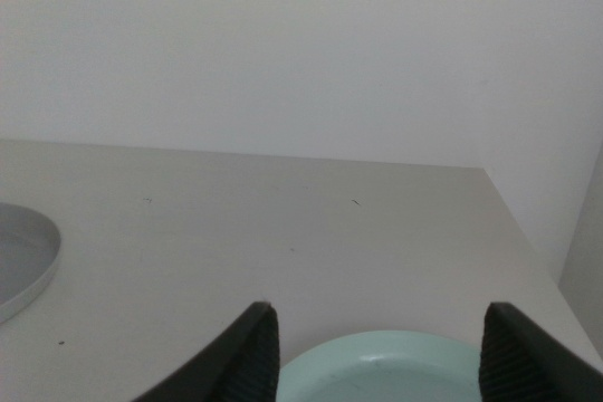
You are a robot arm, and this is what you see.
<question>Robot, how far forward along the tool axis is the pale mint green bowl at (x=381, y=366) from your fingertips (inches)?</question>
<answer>6.8</answer>
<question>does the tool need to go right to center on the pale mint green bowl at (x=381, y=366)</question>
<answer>Yep</answer>
